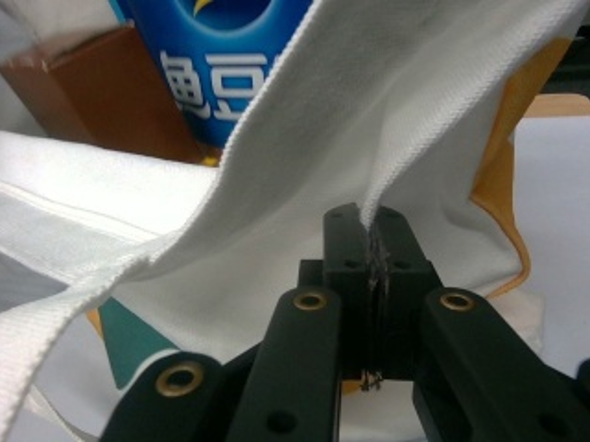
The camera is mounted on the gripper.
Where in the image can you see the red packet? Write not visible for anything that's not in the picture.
not visible

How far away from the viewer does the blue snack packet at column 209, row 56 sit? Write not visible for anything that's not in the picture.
Close to 22.3 cm.

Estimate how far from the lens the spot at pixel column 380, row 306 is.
The camera is 8.0 cm from the spot at pixel column 380, row 306.

